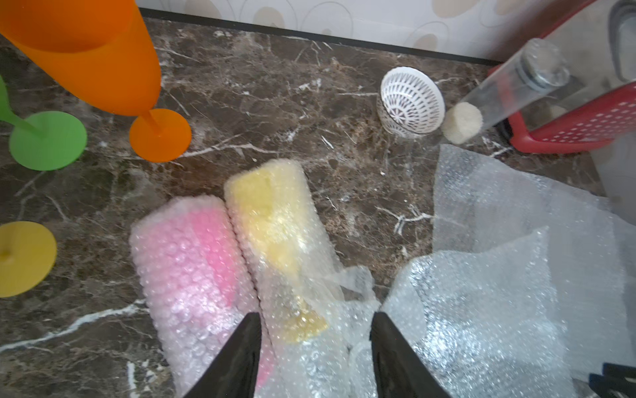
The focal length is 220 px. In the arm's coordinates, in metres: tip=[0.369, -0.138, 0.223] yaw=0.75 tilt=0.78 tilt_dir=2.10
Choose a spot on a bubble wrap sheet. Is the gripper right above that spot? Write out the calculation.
Bubble wrap sheet: at (493, 202)
Going straight down, the gripper lands at: (286, 293)
Offset right in the image ≈ 0.368 m
Offset up in the image ≈ 0.128 m
Image right, in the arm's axes = (cos(yaw), sin(yaw)) = (cos(0.75), sin(0.75)) = (0.732, 0.682)
Image up, in the arm's axes = (-sin(yaw), cos(yaw)) = (-0.682, 0.732)
Move = offset right × image right + offset up × image up = 0.368 × (0.732, 0.682) + 0.128 × (-0.682, 0.732) = (0.182, 0.345) m
Target = tip + move = (0.369, -0.138) + (0.182, 0.345) = (0.551, 0.207) m
Length of the move = √(0.182² + 0.345²) = 0.390 m
Lined up (within 0.02 m)? 0.390 ≥ 0.02, so no
